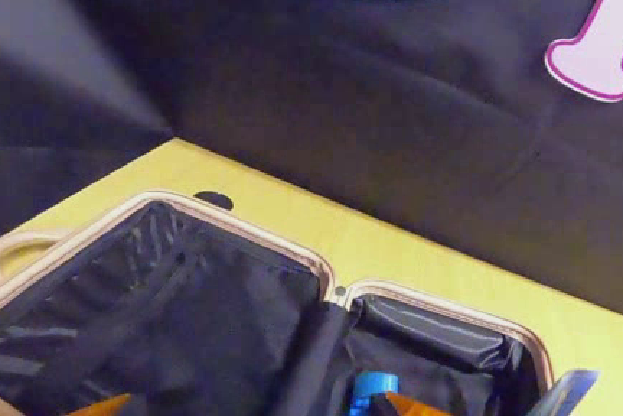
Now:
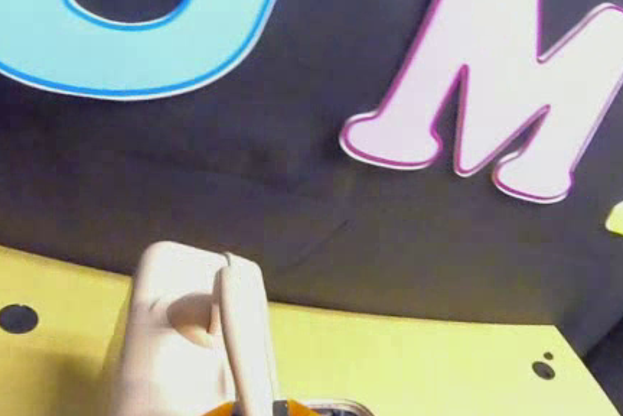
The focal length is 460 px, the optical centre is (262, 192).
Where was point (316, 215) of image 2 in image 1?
[517, 144]
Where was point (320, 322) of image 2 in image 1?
[494, 277]
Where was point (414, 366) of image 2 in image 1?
[577, 338]
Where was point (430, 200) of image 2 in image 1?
[619, 143]
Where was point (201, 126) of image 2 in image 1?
[426, 30]
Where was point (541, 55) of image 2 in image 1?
out of view
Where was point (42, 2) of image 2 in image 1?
out of view
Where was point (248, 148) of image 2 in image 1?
[465, 60]
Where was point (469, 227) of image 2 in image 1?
out of view
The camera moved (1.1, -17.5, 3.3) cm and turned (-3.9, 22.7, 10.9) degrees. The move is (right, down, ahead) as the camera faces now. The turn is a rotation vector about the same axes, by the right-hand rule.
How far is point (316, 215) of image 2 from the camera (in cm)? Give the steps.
Match in image 1: (517, 144)
Lens distortion: too large to triangulate
Estimated depth ~ 54.6 cm
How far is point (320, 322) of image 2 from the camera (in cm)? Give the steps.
Match in image 1: (494, 277)
Lens distortion: too large to triangulate
Estimated depth ~ 68.2 cm
